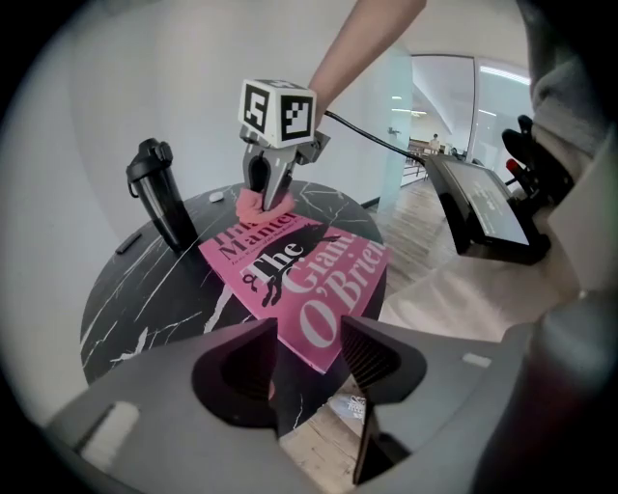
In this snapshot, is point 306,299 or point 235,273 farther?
point 235,273

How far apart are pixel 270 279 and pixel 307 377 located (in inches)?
3.98

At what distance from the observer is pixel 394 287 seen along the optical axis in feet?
2.886

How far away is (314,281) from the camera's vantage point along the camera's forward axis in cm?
14.6

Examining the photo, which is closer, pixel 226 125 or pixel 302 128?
pixel 302 128

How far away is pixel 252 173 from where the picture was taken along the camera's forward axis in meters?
0.228

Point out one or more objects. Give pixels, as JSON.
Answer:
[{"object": "bottle", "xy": [159, 192]}]

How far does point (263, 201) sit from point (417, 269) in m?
1.206

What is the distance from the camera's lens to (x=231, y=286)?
14.4 centimetres

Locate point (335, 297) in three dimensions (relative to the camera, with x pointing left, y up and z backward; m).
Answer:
(-0.025, -0.047, -0.130)

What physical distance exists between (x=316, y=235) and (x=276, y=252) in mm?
61

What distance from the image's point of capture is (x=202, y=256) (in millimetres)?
228

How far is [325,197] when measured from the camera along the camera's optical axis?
0.396m

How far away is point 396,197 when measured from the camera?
1.827 m

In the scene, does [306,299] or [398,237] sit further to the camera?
[398,237]

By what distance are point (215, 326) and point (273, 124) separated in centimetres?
23.3

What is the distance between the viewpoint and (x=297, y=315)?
0.119 m

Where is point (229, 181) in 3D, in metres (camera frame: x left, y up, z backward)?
(0.478, 0.392, -0.767)
